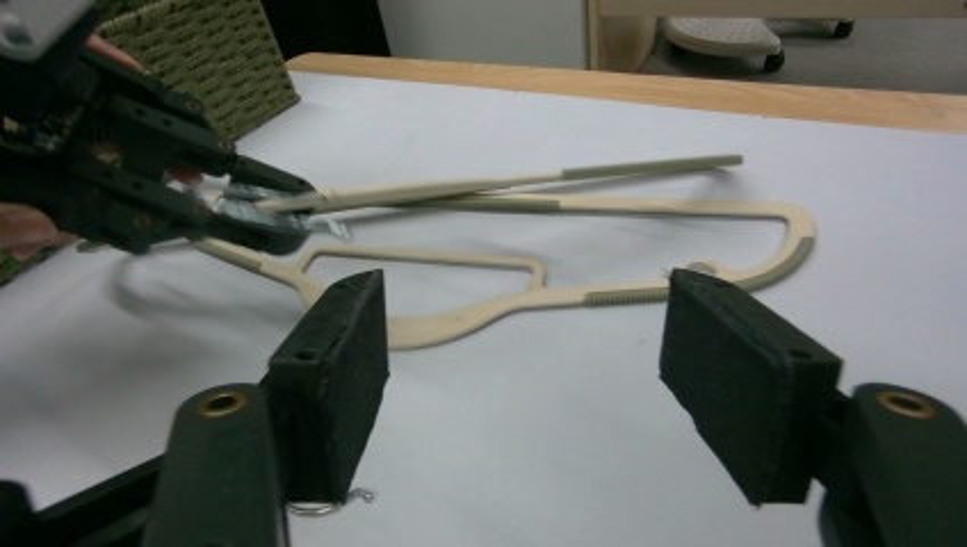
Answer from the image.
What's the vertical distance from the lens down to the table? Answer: about 0.189 metres
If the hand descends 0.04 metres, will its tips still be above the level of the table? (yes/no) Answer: yes
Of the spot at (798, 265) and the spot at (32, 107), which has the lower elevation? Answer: the spot at (798, 265)
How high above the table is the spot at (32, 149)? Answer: about 0.125 metres
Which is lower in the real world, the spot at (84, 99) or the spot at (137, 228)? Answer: the spot at (137, 228)
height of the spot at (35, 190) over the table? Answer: about 0.114 metres
